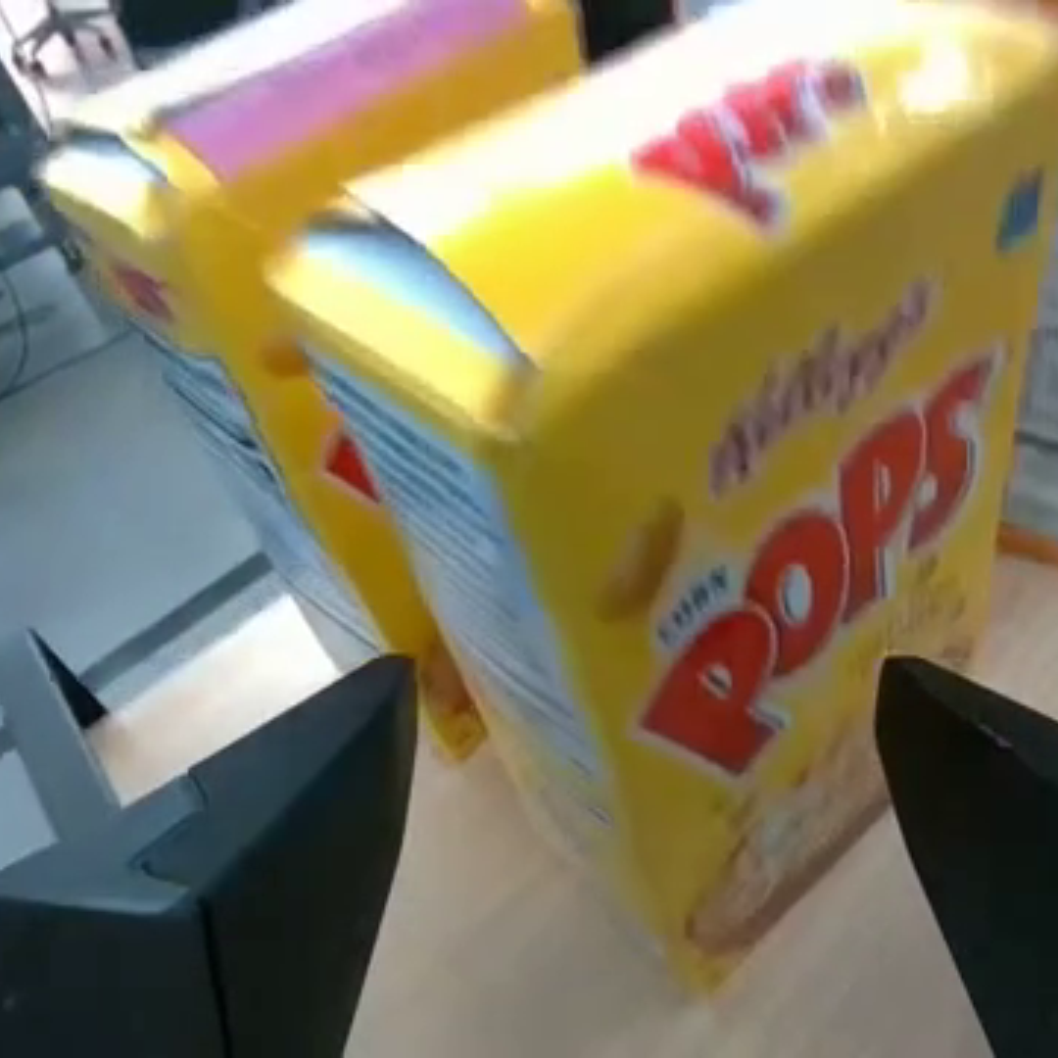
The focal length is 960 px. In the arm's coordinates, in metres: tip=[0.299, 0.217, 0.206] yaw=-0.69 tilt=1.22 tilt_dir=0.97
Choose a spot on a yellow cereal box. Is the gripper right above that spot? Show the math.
Yellow cereal box: pixel (668, 307)
Where the gripper would land: (661, 703)
Error right in the image ≈ 0.008 m
Error up in the image ≈ -0.002 m
Image right, in the arm's axes = (cos(yaw), sin(yaw)) = (cos(-0.69), sin(-0.69)) = (0.771, -0.637)
Image up, in the arm's axes = (-sin(yaw), cos(yaw)) = (0.637, 0.771)
Move = error right * image right + error up * image up = 0.008 * (0.771, -0.637) + (-0.002) * (0.637, 0.771) = (0.005, -0.007) m
Target = tip + move = (0.299, 0.217) + (0.005, -0.007) = (0.304, 0.210) m
Distance to move = sqrt(0.005^2 + (-0.007)^2) = 0.009 m
Lined up (within 0.02 m)? 0.009 < 0.02, so yes
